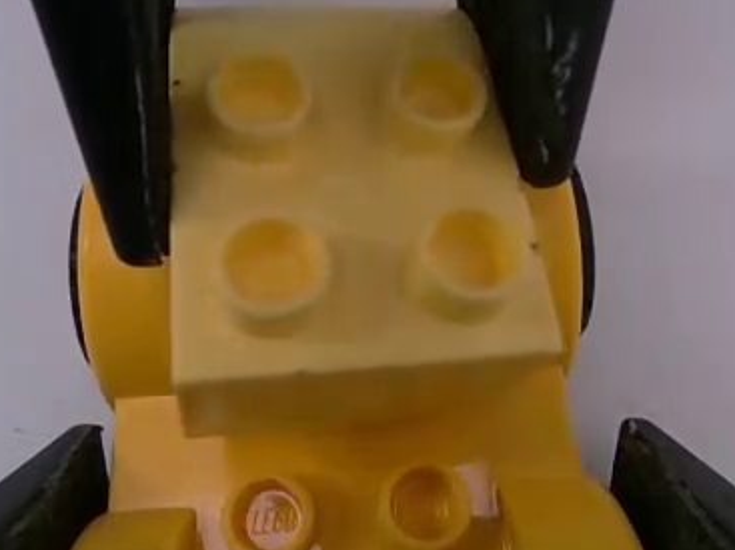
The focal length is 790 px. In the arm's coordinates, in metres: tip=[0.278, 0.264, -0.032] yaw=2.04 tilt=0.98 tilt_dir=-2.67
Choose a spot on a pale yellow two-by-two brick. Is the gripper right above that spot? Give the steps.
Pale yellow two-by-two brick: pixel (351, 175)
Going straight down, the gripper lands at: (364, 468)
Offset right in the picture ≈ -0.001 m
Offset up in the picture ≈ 0.021 m
Picture right, in the arm's axes = (cos(yaw), sin(yaw)) = (cos(2.04), sin(2.04)) = (-0.452, 0.892)
Picture up, in the arm's axes = (-sin(yaw), cos(yaw)) = (-0.892, -0.452)
Move = offset right * picture right + offset up * picture up = -0.001 * (-0.452, 0.892) + 0.021 * (-0.892, -0.452) = (-0.018, -0.010) m
Goal = tip + move = (0.278, 0.264) + (-0.018, -0.010) = (0.260, 0.254) m
Length of the move = sqrt((-0.018)^2 + (-0.010)^2) = 0.021 m
Lined up (within 0.02 m)? 0.021 >= 0.02, so no
